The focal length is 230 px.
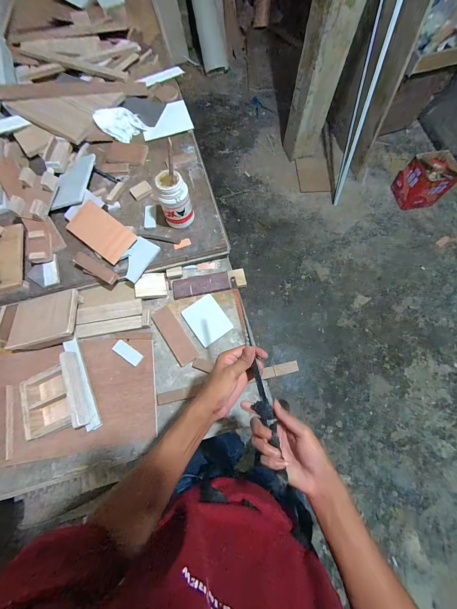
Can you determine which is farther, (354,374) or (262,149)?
(262,149)

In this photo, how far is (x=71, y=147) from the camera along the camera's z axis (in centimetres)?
72.1

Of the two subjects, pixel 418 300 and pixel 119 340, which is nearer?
pixel 119 340

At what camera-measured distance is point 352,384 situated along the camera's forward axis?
1316mm

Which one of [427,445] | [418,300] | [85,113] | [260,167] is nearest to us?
[85,113]

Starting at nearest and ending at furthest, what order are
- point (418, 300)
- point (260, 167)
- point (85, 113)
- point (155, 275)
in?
point (155, 275) → point (85, 113) → point (418, 300) → point (260, 167)

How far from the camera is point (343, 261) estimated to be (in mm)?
1570

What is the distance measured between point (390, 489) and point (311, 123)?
2.20 metres

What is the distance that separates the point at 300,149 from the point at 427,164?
2.672 ft

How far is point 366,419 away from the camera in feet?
4.12

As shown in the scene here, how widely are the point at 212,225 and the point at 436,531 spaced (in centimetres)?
168.9

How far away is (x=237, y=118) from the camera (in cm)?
199.3

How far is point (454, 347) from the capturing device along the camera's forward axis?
1.35m

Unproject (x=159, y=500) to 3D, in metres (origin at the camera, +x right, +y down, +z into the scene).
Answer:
(-0.091, 0.261, 0.311)

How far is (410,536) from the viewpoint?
108.3 centimetres

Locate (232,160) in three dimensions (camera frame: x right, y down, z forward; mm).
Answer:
(31, -1134, 1845)

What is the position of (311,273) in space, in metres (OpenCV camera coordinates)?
(0.537, -0.198, 1.518)

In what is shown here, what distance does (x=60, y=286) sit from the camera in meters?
0.60

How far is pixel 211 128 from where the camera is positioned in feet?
6.39

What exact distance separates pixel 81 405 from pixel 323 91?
78.37 inches

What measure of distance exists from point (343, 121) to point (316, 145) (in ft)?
0.76

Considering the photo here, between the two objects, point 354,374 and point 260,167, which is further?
point 260,167

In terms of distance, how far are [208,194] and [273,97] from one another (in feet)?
6.63
